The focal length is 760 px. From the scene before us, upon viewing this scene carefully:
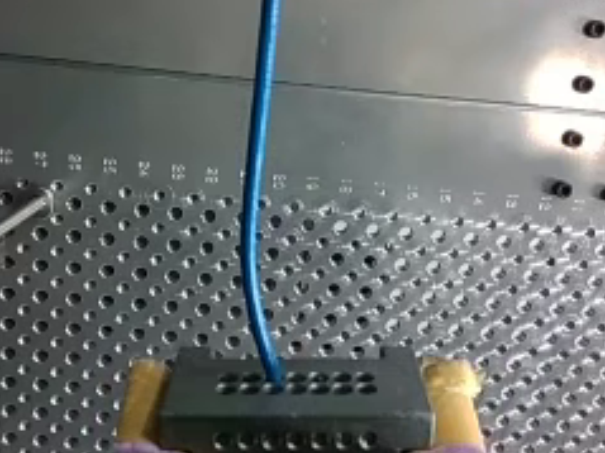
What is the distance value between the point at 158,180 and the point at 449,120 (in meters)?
0.173

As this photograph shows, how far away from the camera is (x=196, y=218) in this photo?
45.7cm

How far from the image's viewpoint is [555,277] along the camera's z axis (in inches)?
18.60

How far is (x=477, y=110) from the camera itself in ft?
1.465

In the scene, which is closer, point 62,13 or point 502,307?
point 62,13

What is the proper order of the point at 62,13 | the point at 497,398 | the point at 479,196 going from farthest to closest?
the point at 497,398 > the point at 479,196 > the point at 62,13

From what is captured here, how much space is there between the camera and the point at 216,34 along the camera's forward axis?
432mm

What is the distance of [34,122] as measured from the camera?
440 mm

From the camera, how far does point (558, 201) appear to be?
0.461 metres

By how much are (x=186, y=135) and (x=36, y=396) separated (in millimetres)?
194

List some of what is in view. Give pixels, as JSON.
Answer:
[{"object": "connector", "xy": [294, 428]}]

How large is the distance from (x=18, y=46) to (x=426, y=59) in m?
0.228

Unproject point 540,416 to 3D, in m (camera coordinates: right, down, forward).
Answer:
(0.155, 0.124, 0.495)

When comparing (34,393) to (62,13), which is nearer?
(62,13)

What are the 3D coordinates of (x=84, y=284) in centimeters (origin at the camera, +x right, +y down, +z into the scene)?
(-13.4, 3.6, 46.5)

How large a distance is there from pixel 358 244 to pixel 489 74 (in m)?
0.123

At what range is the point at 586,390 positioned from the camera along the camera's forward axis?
491 mm

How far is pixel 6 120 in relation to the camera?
440mm
